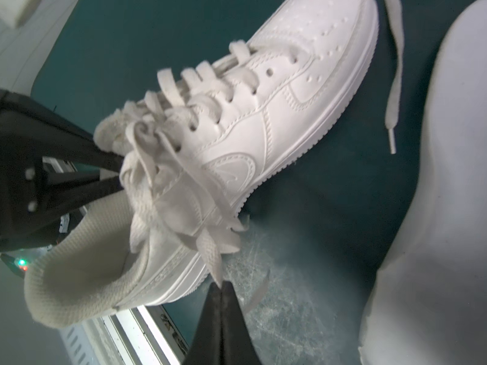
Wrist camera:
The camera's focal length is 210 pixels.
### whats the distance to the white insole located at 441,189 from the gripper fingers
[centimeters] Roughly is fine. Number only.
17

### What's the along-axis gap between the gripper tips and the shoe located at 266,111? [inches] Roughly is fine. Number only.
2

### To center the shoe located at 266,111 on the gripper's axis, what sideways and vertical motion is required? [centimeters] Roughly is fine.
right: 2, up: 7

